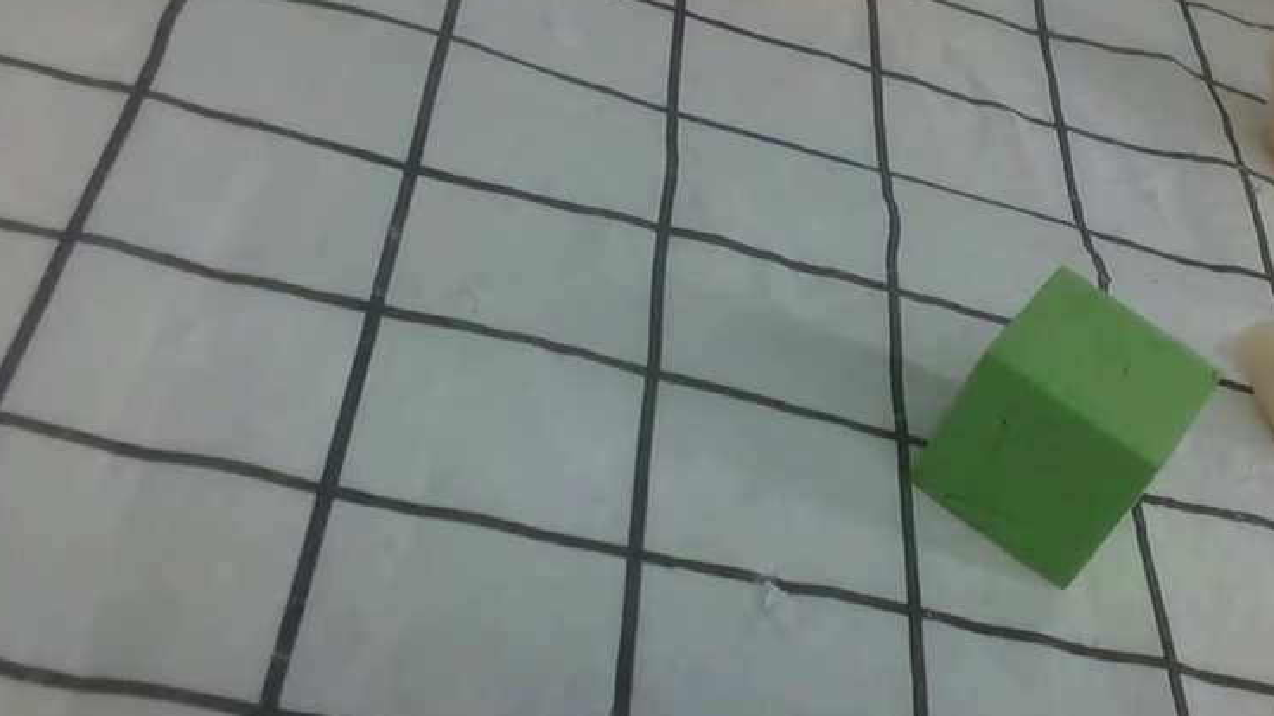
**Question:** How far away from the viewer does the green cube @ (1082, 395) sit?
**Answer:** 26.0 centimetres

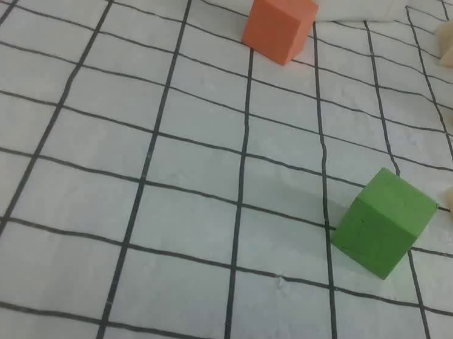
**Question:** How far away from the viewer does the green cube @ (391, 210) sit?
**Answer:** 26.1 centimetres

